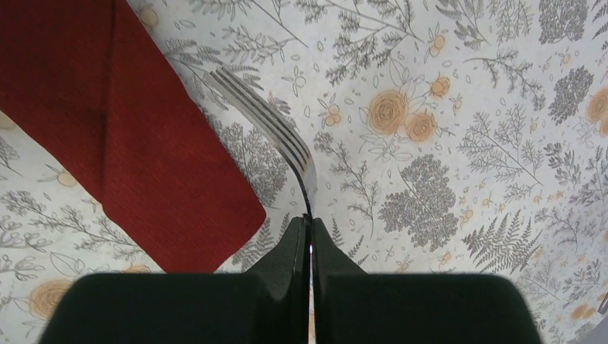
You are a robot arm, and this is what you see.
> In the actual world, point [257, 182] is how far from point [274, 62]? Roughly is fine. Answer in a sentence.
A straight line from point [257, 182] to point [274, 62] would be 0.10 m long.
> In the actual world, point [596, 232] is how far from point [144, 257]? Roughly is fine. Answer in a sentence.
A straight line from point [596, 232] to point [144, 257] would be 0.62 m long.
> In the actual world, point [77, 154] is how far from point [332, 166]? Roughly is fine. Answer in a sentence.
A straight line from point [77, 154] to point [332, 166] would be 0.18 m long.
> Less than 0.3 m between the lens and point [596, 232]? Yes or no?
No.
